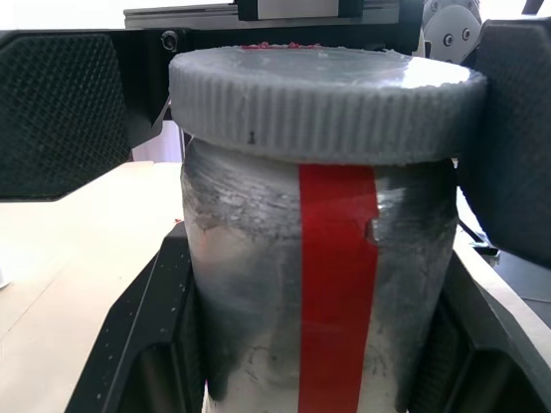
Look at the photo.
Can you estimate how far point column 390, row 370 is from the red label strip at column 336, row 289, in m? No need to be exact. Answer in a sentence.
The estimated distance from point column 390, row 370 to the red label strip at column 336, row 289 is 0.02 metres.
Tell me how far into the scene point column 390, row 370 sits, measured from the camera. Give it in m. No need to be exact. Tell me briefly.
Point column 390, row 370 is at a depth of 0.06 metres.
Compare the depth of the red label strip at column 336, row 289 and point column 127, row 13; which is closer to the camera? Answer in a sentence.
Between the red label strip at column 336, row 289 and point column 127, row 13, the lens is nearest to the red label strip at column 336, row 289.
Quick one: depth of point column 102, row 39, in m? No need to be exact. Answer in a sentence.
The range from the camera to point column 102, row 39 is 0.06 metres.
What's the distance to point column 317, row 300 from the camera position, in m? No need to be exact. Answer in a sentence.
The camera sees point column 317, row 300 at a depth of 0.06 metres.
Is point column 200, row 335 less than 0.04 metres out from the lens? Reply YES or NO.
NO
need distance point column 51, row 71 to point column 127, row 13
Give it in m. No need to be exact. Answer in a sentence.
The distance of point column 51, row 71 from point column 127, row 13 is about 0.06 metres.
